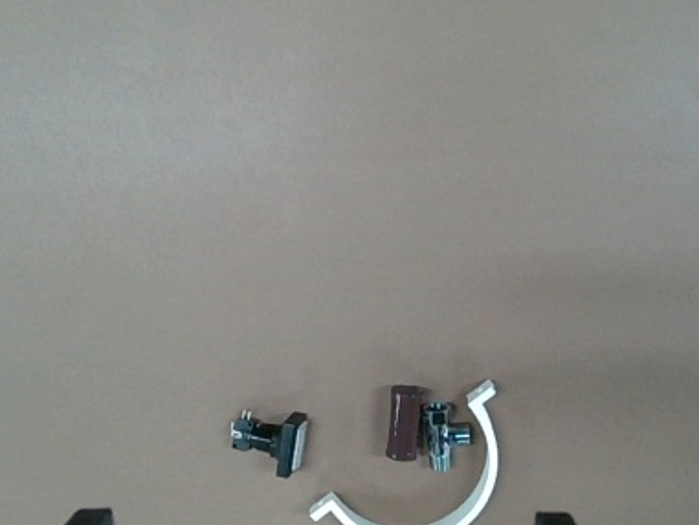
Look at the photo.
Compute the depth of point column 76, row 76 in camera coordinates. 61.0 cm
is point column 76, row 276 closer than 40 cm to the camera no
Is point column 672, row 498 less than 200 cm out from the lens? yes
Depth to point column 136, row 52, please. 60.5 cm
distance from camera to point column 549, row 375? 61.9 cm
